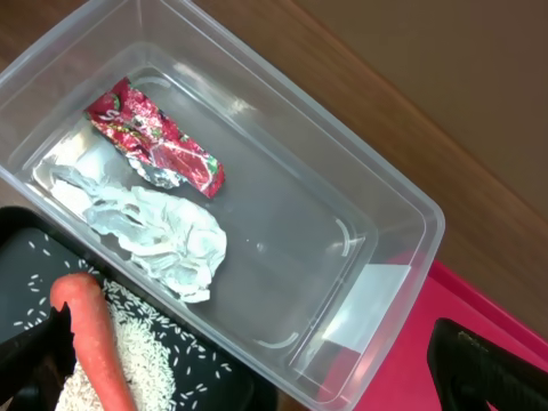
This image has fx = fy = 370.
> Would you mind estimating how wide the red-and-white wrapper is? Round it. Answer in a sentence.
Edge to edge, the red-and-white wrapper spans 0.05 meters.
> Length of the red-and-white wrapper? Round it. Answer in a sentence.
The maximum extent of the red-and-white wrapper is roughly 0.14 meters.
> How far does the camera sit from the red-and-white wrapper? Round it. Answer in a sentence.
The distance between the lens and the red-and-white wrapper is 0.34 meters.
